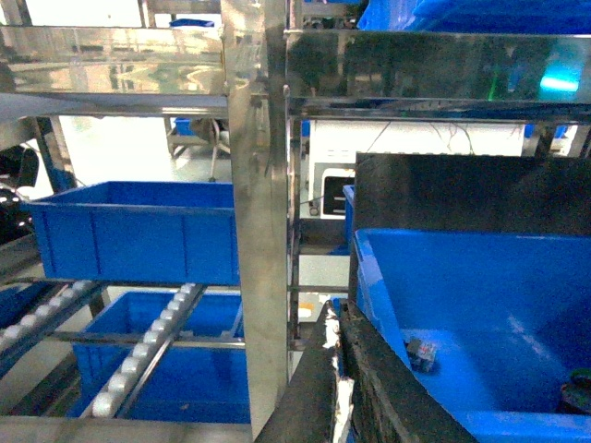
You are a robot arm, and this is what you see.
the spot at (560, 394) z-depth ... 17.3 in
the spot at (180, 247) z-depth ... 30.0 in
the spot at (287, 113) z-depth ... 8.8 in
the spot at (412, 199) z-depth ... 21.6 in
